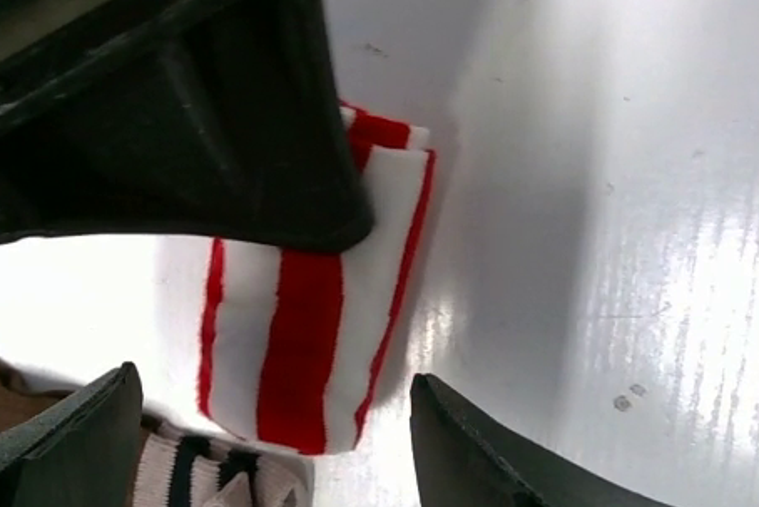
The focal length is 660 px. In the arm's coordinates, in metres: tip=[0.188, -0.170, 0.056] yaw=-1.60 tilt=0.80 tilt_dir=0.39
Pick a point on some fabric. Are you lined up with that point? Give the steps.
Fabric: pixel (296, 323)
Spot straight below the gripper: (292, 374)
Error right in the picture ≈ 0.001 m
Error up in the picture ≈ 0.012 m
Picture right, in the arm's axes = (cos(yaw), sin(yaw)) = (cos(-1.60), sin(-1.60)) = (-0.029, -1.000)
Picture up, in the arm's axes = (-sin(yaw), cos(yaw)) = (1.000, -0.029)
Move = error right * picture right + error up * picture up = 0.001 * (-0.029, -1.000) + 0.012 * (1.000, -0.029) = (0.012, -0.001) m
Target = tip + move = (0.188, -0.170) + (0.012, -0.001) = (0.200, -0.171) m
Length of the move = sqrt(0.012^2 + (-0.001)^2) = 0.012 m
Lined up (within 0.02 m)? 0.012 < 0.02, so yes
